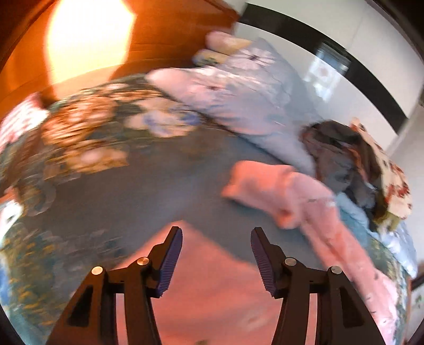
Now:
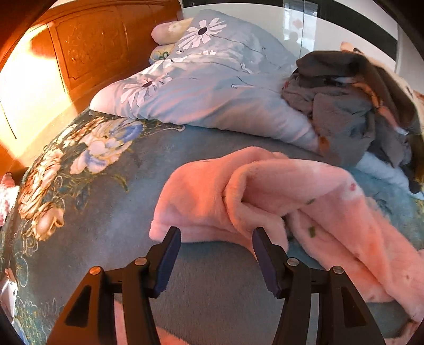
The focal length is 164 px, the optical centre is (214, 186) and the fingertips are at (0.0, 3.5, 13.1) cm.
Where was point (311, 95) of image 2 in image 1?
[321, 147]
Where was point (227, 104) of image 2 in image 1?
[271, 134]
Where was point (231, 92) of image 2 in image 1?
[274, 126]
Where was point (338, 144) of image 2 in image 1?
[328, 182]
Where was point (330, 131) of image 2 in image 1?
[326, 173]
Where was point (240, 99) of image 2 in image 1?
[280, 134]
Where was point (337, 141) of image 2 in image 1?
[328, 180]
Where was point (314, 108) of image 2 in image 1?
[321, 157]
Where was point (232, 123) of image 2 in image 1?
[270, 147]
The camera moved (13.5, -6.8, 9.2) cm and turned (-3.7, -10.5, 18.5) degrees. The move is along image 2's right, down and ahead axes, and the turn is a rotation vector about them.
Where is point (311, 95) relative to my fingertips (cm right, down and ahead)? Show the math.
Same point in image 1: (321, 147)
Lens distortion: too large to triangulate
Depth: about 21.2 cm
Right of the camera: about 16.8 cm
Down from the camera: about -15.8 cm
From the fingertips = (right, down, depth) - fingertips = (16.8, -15.8, 21.2) - (0.0, 3.5, 13.1) = (16.8, -19.3, 8.1) cm
Would the fingertips close on that exact spot? no
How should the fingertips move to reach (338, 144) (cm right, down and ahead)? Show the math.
Same point in image 1: (328, 182)
Lens distortion: too large to triangulate
Depth: about 18.4 cm
Right of the camera: about 18.2 cm
Down from the camera: about -6.2 cm
From the fingertips = (right, down, depth) - fingertips = (18.2, -6.2, 18.4) - (0.0, 3.5, 13.1) = (18.2, -9.7, 5.3) cm
Would the fingertips close on that exact spot? no
